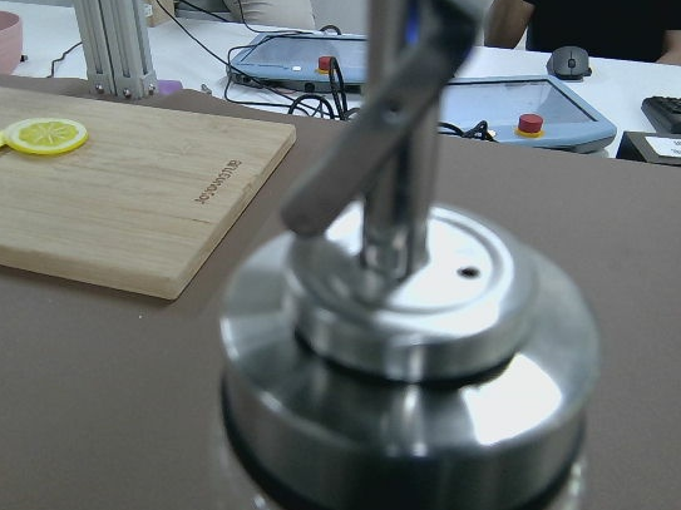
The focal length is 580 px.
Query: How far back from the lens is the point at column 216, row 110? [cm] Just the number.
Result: 57
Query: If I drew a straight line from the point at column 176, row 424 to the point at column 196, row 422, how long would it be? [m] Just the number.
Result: 0.01
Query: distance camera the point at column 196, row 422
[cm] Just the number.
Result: 28
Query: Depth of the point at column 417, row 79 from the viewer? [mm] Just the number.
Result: 118
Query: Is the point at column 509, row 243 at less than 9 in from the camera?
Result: Yep
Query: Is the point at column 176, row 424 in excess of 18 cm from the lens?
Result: Yep
